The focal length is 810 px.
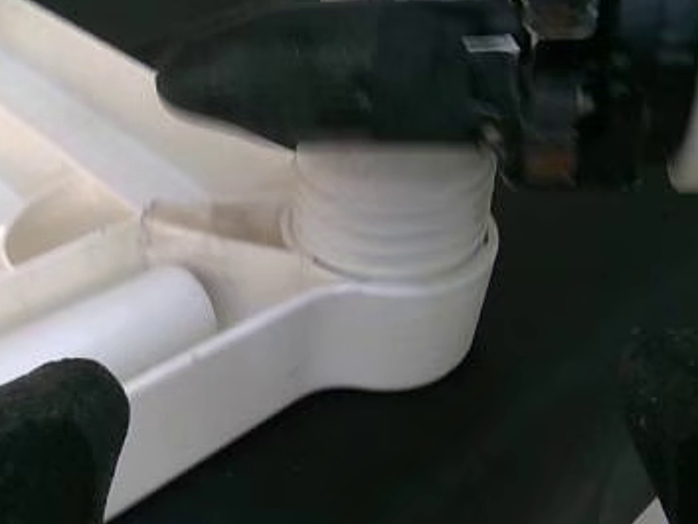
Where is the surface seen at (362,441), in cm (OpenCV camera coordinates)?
(0.4, 4.8, 21.3)

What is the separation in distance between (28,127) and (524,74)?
0.181 metres

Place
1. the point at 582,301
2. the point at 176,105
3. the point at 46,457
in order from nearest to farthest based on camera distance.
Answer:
the point at 46,457
the point at 176,105
the point at 582,301

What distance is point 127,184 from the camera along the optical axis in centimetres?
29.3

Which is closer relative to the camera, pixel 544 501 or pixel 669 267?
pixel 544 501

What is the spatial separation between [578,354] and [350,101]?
0.395 feet

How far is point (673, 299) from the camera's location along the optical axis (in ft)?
0.887

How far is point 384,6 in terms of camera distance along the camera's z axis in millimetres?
152

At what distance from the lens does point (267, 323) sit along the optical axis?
19.7 cm

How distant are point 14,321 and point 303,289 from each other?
76mm

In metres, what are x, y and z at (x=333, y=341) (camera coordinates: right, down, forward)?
(-0.004, 0.021, 0.210)

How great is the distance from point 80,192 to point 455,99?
0.133 m

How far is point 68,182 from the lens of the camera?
0.794 ft

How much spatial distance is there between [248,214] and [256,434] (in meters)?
0.058

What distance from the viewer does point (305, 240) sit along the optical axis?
201mm

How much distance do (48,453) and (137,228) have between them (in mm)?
154

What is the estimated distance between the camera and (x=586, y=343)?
0.244 metres

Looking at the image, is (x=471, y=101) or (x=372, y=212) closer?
(x=471, y=101)

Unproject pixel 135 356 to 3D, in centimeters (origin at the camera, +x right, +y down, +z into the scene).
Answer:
(-5.3, 2.4, 19.7)

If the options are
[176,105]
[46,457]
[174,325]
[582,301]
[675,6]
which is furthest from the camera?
[582,301]

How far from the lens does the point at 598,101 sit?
0.153 m

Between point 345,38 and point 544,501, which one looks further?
point 544,501

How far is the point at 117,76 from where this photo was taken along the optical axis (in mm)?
310
